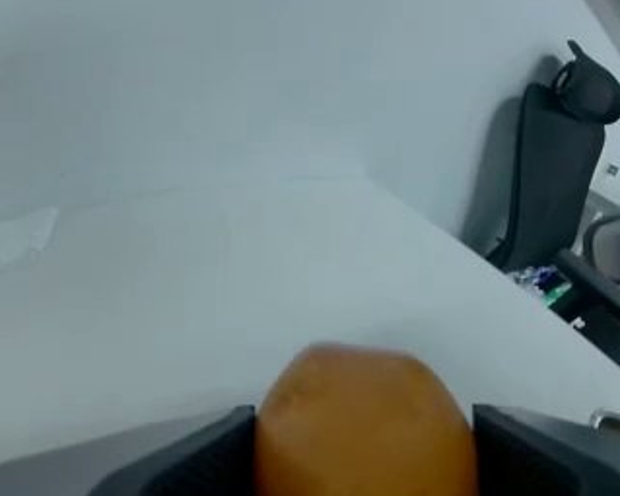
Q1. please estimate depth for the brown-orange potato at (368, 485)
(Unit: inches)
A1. 2 inches

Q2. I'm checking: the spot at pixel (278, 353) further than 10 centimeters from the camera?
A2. Yes

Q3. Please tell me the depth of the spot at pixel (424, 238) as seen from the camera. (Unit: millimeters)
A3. 349 millimeters

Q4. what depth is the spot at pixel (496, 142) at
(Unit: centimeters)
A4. 61 centimeters

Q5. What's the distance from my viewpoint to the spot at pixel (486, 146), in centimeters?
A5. 61 centimeters

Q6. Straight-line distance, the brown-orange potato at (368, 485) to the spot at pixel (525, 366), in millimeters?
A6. 216 millimeters

